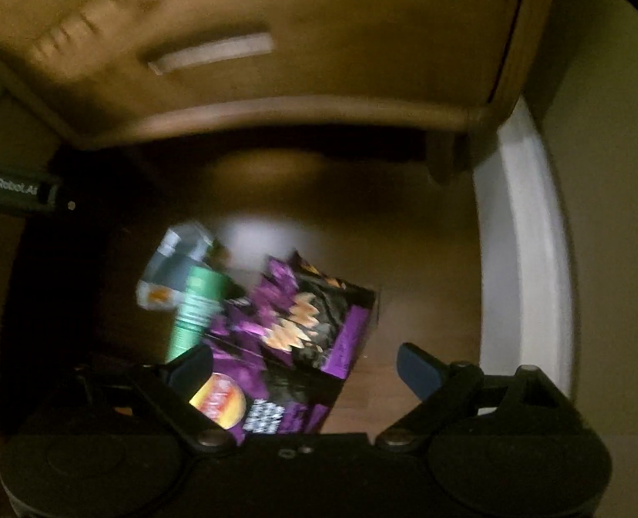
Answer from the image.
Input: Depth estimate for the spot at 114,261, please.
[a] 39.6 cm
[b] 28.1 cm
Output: a
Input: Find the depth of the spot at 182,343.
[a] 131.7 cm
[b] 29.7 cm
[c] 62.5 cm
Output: b
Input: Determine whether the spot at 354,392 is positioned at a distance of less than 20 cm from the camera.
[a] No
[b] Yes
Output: a
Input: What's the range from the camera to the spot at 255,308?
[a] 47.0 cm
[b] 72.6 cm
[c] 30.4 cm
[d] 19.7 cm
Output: c
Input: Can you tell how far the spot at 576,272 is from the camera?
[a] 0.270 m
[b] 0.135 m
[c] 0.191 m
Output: c
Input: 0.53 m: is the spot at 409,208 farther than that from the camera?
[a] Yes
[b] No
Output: b
